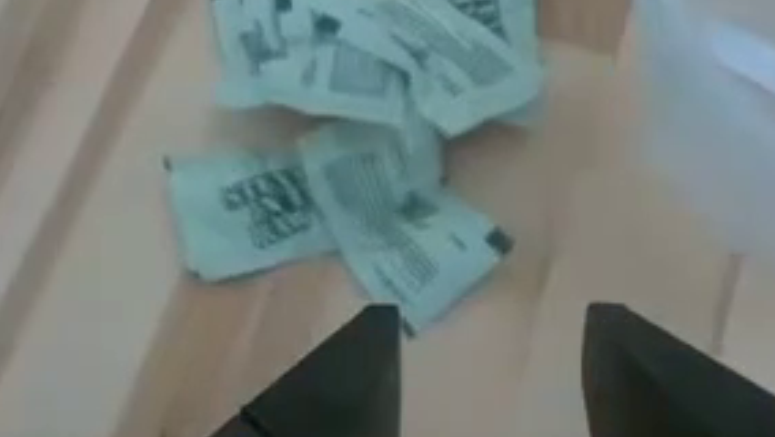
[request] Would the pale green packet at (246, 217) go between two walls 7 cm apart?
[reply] Yes.
